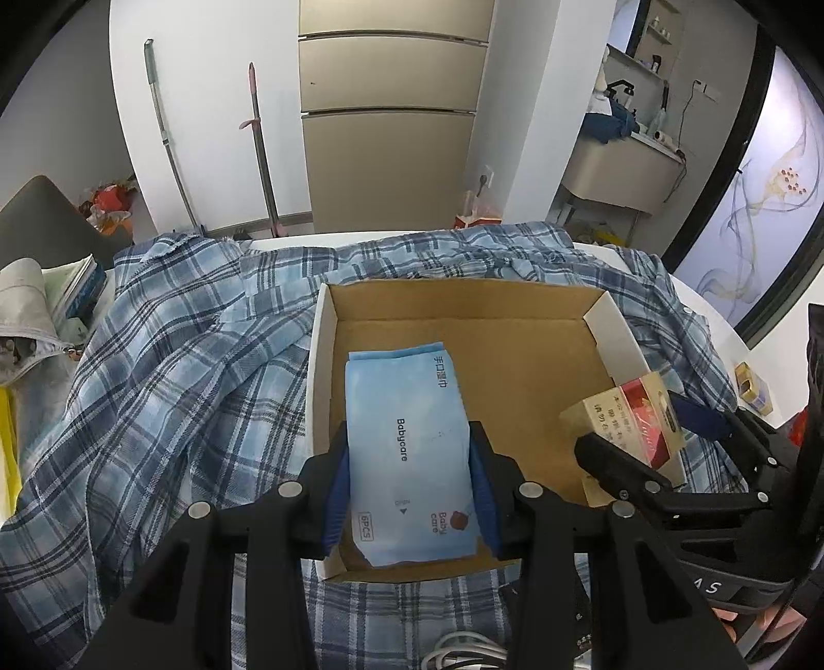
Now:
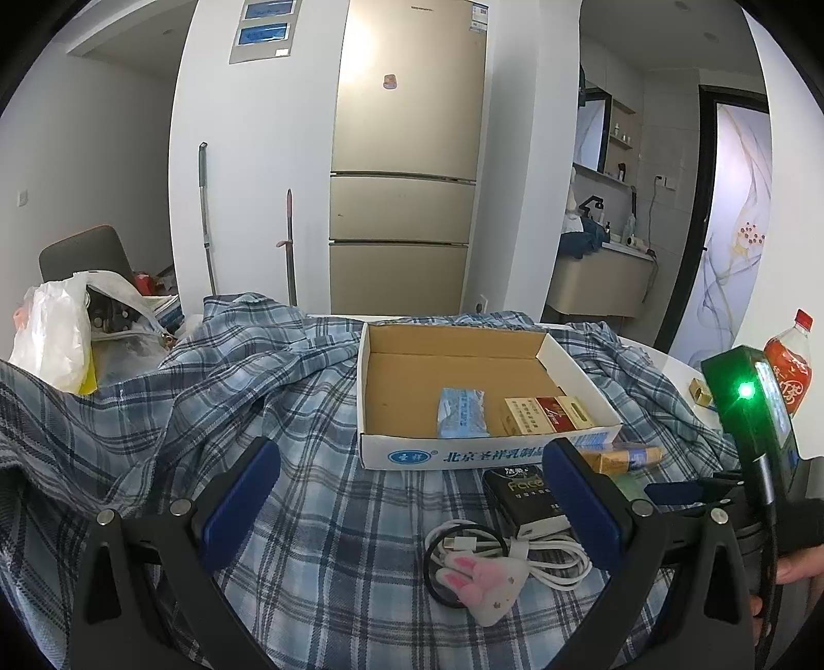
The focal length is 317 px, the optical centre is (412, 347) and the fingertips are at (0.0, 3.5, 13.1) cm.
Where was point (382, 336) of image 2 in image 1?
[353, 297]
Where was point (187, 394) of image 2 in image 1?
[96, 467]
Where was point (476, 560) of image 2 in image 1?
out of view
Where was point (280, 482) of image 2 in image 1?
[236, 588]
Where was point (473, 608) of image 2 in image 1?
out of view
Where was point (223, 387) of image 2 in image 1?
[136, 434]
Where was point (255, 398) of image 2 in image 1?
[173, 461]
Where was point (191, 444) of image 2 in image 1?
[124, 545]
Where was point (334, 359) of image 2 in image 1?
[281, 346]
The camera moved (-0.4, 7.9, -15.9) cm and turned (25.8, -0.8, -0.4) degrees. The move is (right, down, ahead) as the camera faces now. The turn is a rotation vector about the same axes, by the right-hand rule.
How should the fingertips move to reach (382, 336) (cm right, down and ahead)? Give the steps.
Same point in image 1: (353, 297)
Lens distortion: small
Without the rotation = (353, 297) rotated by (-25.8, 0.8, 0.4) degrees = (356, 442)
Disparity in y = 442 - 336 = 106 px
Pixels from centre = 442 - 347 = 95 px
Depth = (focal length · move down - pixels from centre · move ahead) / disparity = (317 · 7.9 - 95 · (-15.9)) / 106 = (2504.3 - (-1510.5)) / 106 = 4014.8 / 106 = 37.9 cm
Right of the camera = (x - centre x) · depth / focal length = (382 - 412) · 37.9 / 317 = -3.6 cm
Down from the camera = (y - centre y) · depth / focal length = (336 - 347) · 37.9 / 317 = -1.3 cm
From the fingertips = (right, down, depth) - fingertips = (-3.6, -1.3, 37.9) - (0.0, 3.5, 13.1) = (-3.6, -4.8, 24.8) cm
If I closed now, would that point be between the fingertips? no
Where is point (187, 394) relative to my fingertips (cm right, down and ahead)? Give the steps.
Same point in image 1: (96, 467)
Lens distortion: too large to triangulate
Depth by eye ≈ 23.4 cm
Right of the camera ≈ -20.5 cm
Down from the camera ≈ 4.2 cm
From the fingertips = (right, down, depth) - fingertips = (-20.5, 4.2, 23.4) - (0.0, 3.5, 13.1) = (-20.5, 0.7, 10.3) cm
If I closed now, would that point be between the fingertips? no
